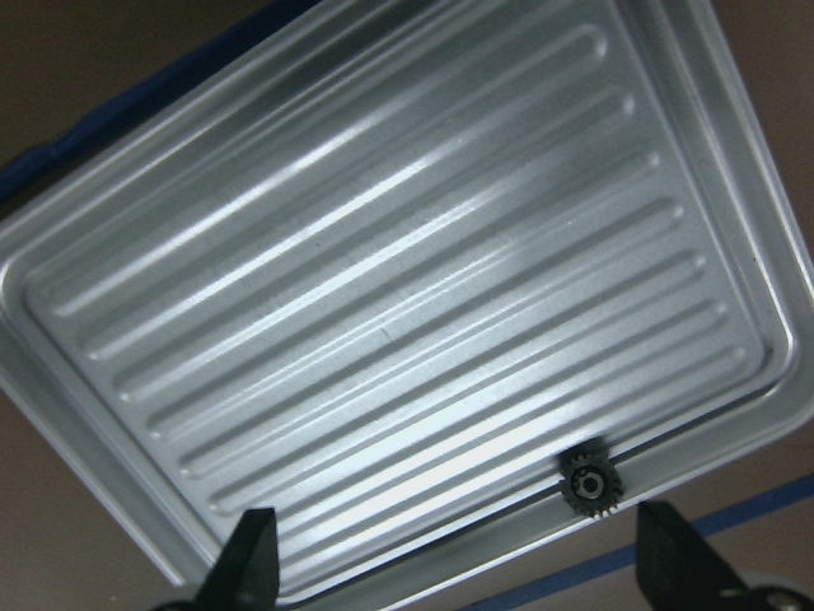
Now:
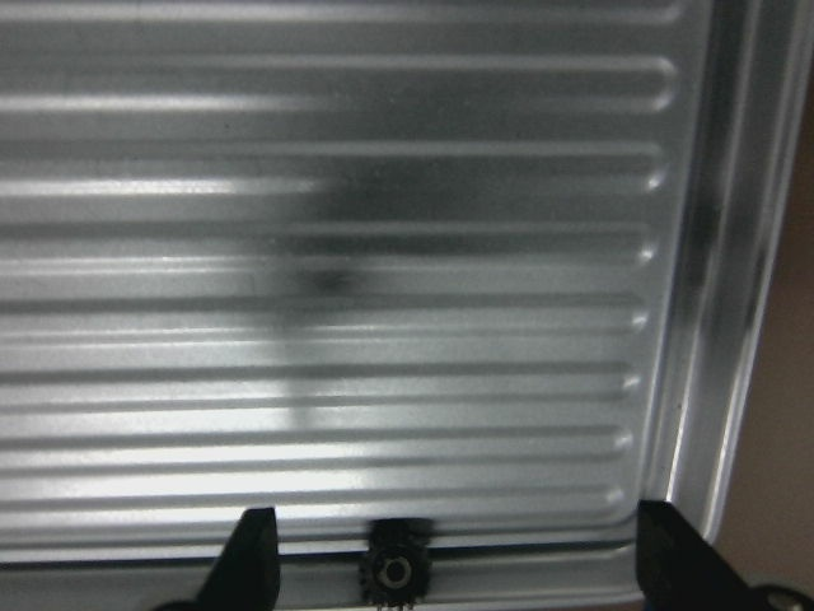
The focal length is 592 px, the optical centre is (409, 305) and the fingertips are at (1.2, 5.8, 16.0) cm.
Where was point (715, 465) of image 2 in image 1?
[806, 289]
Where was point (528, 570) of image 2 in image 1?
[698, 441]
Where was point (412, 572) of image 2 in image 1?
[603, 480]
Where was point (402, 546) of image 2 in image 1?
[585, 464]
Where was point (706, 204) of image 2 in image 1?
[681, 102]
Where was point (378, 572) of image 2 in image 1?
[577, 490]
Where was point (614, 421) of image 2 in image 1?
[704, 297]
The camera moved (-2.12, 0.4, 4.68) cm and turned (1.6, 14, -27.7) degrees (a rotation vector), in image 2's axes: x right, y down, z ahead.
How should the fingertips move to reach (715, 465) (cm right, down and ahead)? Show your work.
In image 1: (806, 289)
Lens distortion: small
Without the rotation = (806, 289) rotated by (-1.6, -14, 27.7) degrees = (592, 440)
Parallax in x = 592 - 715 = -123 px
Pixels from centre = 592 - 409 = 183 px
Depth = (focal length * move right - pixels from centre * move ahead) / parallax = (592 * (-2.12) - 183 * 4.68) / (-123) = (-1255.04 - 856.44) / (-123) = -2111.48 / (-123) = 17.2 cm
Right of the camera = (x - centre x) * depth / focal length = (715 - 409) * 17.2 / 592 = 8.9 cm
Down from the camera = (y - centre y) * depth / focal length = (465 - 305) * 17.2 / 592 = 4.6 cm
Offset = (right, down, depth) - fingertips = (8.9, 4.6, 17.2) - (1.2, 5.8, 16.0) = (7.7, -1.2, 1.2) cm
Between the fingers? no
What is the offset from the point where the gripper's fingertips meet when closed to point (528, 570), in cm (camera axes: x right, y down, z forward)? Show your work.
In image 1: (698, 441)
Lens distortion: small
Without the rotation = (698, 441) rotated by (-1.6, -14, 27.7) degrees = (450, 527)
Parallax in x = 450 - 528 = -78 px
Pixels from centre = 450 - 409 = 41 px
Depth = (focal length * move right - pixels from centre * move ahead) / parallax = (592 * (-2.12) - 41 * 4.68) / (-78) = (-1255.04 - 191.88) / (-78) = -1446.92 / (-78) = 18.6 cm
Right of the camera = (x - centre x) * depth / focal length = (528 - 409) * 18.6 / 592 = 3.7 cm
Down from the camera = (y - centre y) * depth / focal length = (570 - 305) * 18.6 / 592 = 8.3 cm
Offset = (right, down, depth) - fingertips = (3.7, 8.3, 18.6) - (1.2, 5.8, 16.0) = (2.5, 2.5, 2.6) cm
Between the fingers? no
